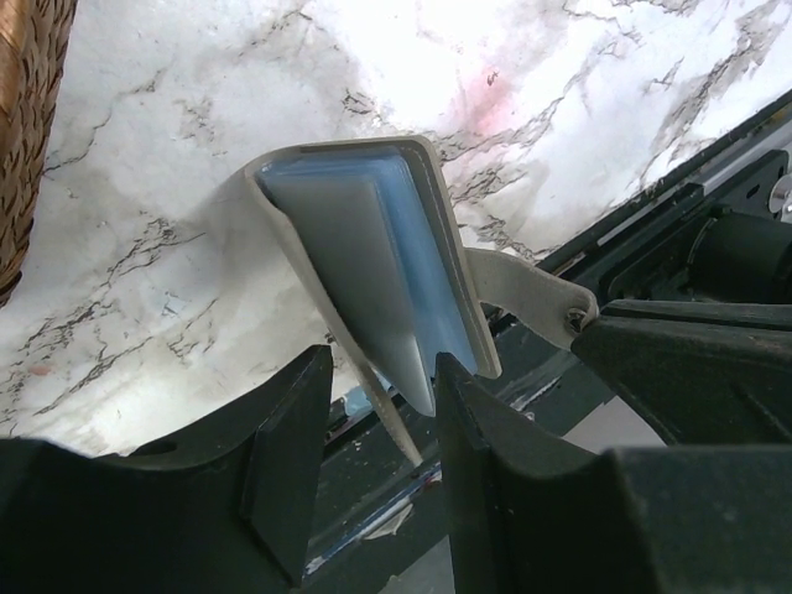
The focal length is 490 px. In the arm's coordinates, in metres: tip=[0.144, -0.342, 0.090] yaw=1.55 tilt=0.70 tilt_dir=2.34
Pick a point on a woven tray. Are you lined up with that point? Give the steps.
Woven tray: pixel (34, 25)
Going straight down, the gripper lands at: (348, 336)
Gap right in the image ~ -0.067 m
Gap up in the image ~ 0.090 m
Image right, in the arm's axes = (cos(yaw), sin(yaw)) = (cos(1.55), sin(1.55)) = (0.021, 1.000)
Image up, in the arm's axes = (-sin(yaw), cos(yaw)) = (-1.000, 0.021)
Move = gap right * image right + gap up * image up = -0.067 * (0.021, 1.000) + 0.090 * (-1.000, 0.021) = (-0.091, -0.065) m
Target = tip + move = (0.144, -0.342) + (-0.091, -0.065) = (0.053, -0.407) m
Distance to move = sqrt((-0.091)**2 + (-0.065)**2) = 0.112 m
Lined up (within 0.02 m)? 0.112 >= 0.02, so no
